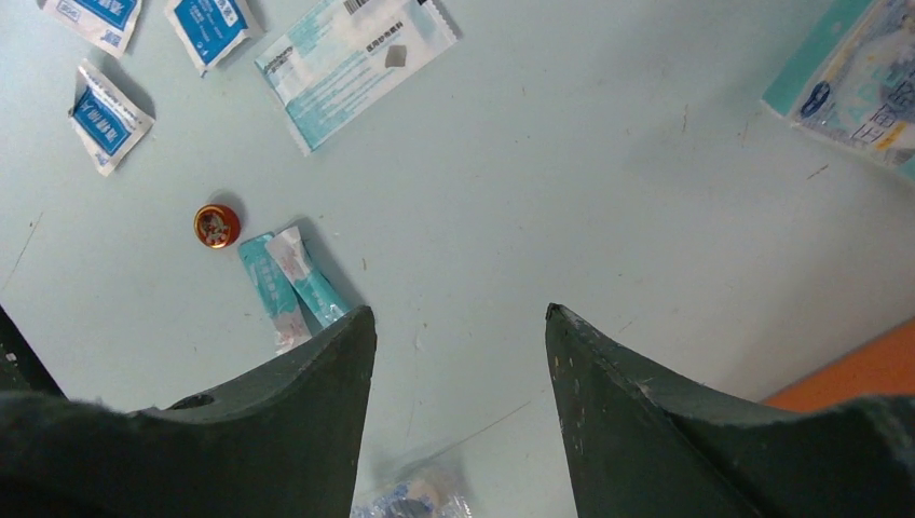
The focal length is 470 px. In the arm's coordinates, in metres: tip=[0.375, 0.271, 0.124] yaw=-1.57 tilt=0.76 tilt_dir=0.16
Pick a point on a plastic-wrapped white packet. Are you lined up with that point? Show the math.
Plastic-wrapped white packet: at (109, 121)
Going straight down, the gripper lands at: (490, 266)
Gap right in the image ~ -0.223 m
Gap up in the image ~ 0.082 m
Image right, in the arm's axes = (cos(yaw), sin(yaw)) = (cos(-1.57), sin(-1.57)) = (0.001, -1.000)
Image up, in the arm's axes = (-sin(yaw), cos(yaw)) = (1.000, 0.001)
Move = gap right * image right + gap up * image up = -0.223 * (0.001, -1.000) + 0.082 * (1.000, 0.001) = (0.082, 0.223) m
New position = tip + move = (0.375, 0.271) + (0.082, 0.223) = (0.457, 0.494) m
Distance to move = sqrt(0.082**2 + 0.223**2) = 0.238 m
Lined up (within 0.02 m)? 0.238 >= 0.02, so no
